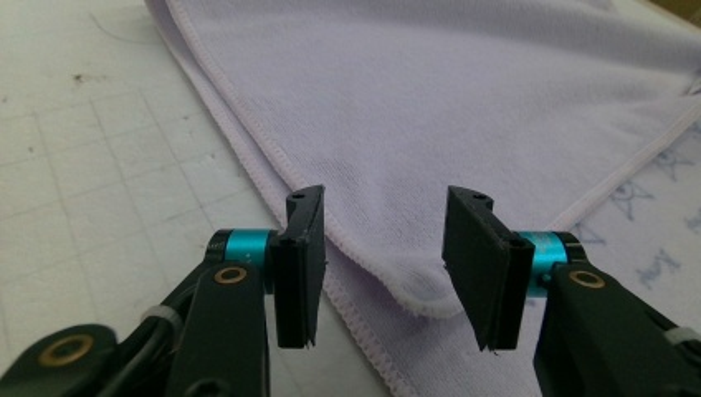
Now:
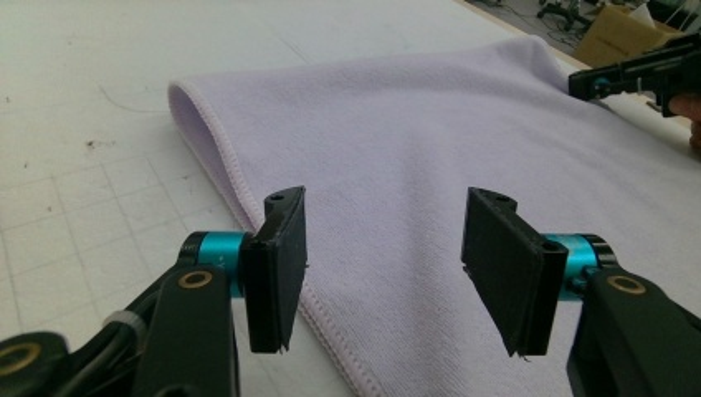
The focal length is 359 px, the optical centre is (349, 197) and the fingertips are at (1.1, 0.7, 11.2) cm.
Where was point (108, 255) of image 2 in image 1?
[95, 203]
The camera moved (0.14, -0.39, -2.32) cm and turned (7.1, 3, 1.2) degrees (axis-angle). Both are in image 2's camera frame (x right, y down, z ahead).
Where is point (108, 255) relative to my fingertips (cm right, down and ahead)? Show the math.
Same point in image 1: (95, 203)
Lens distortion: small
Without the rotation = (95, 203) rotated by (-7.1, -3, -1.2) degrees = (63, 255)
Shift in x = 63 − 108 = -45 px
Pixels from centre = 63 − 349 = -286 px
Depth = (focal length × move right − pixels from centre × move ahead) / shift = (359 × 0.14 − (-286) × (-2.32)) / (-45) = (50.26 − 663.52) / (-45) = -613.26 / (-45) = 13.6 cm
Right of the camera = (x − centre x) × depth / focal length = (108 − 349) × 13.6 / 359 = -9.1 cm
Down from the camera = (y − centre y) × depth / focal length = (255 − 197) × 13.6 / 359 = 2.2 cm
Offset = (right, down, depth) − fingertips = (-9.1, 2.2, 13.6) − (1.1, 0.7, 11.2) = (-10.2, 1.5, 2.4) cm
Between the fingers? no
